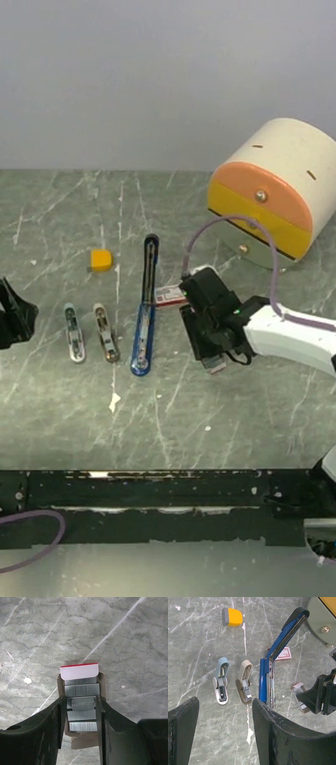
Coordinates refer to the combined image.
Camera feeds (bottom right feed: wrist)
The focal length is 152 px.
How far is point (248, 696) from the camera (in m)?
0.370
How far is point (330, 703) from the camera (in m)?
0.340
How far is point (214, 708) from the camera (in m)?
0.355
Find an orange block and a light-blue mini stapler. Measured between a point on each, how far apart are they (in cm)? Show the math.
Orange block: at (233, 617), depth ≈ 39.5 cm
Light-blue mini stapler: at (221, 684), depth ≈ 35.2 cm
Gap in the image plane ≈ 17.8 cm
Depth gap = 39.5 − 35.2 = 4.3 cm
Total distance = √(gap in the image plane² + depth gap²) = √(17.8² + 4.3²) = 18.3 cm
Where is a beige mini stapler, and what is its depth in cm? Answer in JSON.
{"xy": [244, 684], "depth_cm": 37.2}
